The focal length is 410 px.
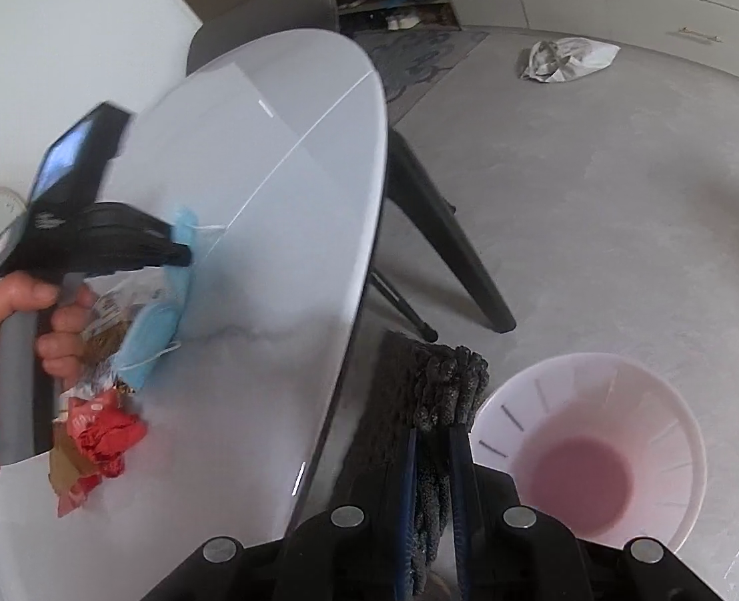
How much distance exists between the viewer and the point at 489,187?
3.952 ft

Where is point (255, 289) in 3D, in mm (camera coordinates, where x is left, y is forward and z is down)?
(85, 301, -9)

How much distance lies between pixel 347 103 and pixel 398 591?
396mm

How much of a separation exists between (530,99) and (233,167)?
1.300 m

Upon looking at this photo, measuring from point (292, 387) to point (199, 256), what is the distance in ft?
0.633

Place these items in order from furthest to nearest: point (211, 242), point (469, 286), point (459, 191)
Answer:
point (459, 191) → point (469, 286) → point (211, 242)

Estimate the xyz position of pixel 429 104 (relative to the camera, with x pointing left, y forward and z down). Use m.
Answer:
(-0.219, 1.551, -0.808)

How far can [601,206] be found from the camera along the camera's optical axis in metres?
0.996

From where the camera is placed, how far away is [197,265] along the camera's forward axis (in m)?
0.361

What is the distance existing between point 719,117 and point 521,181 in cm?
79.3

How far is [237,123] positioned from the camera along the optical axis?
0.483 metres

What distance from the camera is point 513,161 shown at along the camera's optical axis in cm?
120.8

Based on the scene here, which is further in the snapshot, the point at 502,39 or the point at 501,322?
the point at 502,39

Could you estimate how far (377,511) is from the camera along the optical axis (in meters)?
0.080

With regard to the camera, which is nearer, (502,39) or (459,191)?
(459,191)

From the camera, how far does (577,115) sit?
1183 mm

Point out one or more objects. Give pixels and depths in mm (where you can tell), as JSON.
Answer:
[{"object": "crumpled bag", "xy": [566, 60], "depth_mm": 1247}, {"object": "black foam net", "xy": [433, 377]}, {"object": "mask", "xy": [183, 230]}, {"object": "pink waste bin", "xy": [586, 451], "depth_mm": 510}, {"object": "grey chair", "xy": [273, 10], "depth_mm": 710}]

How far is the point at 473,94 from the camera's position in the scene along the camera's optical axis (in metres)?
1.462
